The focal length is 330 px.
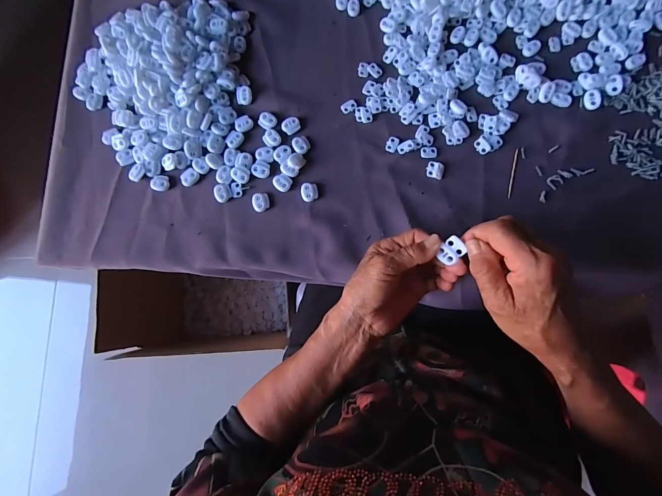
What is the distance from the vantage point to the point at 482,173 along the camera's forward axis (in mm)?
379

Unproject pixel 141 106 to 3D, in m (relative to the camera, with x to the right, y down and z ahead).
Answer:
(-0.232, -0.172, 0.401)

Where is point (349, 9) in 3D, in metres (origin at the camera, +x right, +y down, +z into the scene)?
(0.023, -0.301, 0.415)

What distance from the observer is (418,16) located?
0.40 metres

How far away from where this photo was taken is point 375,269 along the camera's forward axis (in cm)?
28.7

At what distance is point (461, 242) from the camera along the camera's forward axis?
28.2cm

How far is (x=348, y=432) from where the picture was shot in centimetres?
27.4

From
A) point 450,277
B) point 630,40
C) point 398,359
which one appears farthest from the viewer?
point 630,40

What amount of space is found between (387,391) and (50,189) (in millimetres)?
461

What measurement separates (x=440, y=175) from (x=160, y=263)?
1.127 feet

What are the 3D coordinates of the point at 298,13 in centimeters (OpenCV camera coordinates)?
(-4.2, -30.0, 42.0)

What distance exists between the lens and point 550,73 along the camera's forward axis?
0.39 metres

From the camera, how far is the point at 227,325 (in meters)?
0.87

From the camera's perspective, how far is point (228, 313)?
0.87 m

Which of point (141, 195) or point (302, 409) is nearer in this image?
point (302, 409)

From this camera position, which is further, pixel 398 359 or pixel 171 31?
pixel 171 31

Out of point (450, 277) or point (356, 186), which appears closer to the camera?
point (450, 277)

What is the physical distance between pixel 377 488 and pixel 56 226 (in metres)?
0.45

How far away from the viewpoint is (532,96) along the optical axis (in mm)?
386

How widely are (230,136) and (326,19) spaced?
194 mm

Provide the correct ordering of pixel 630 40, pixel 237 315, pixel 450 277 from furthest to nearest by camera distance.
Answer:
pixel 237 315 > pixel 630 40 > pixel 450 277

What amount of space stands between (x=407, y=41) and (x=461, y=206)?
0.21 meters

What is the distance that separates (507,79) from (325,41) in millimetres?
226
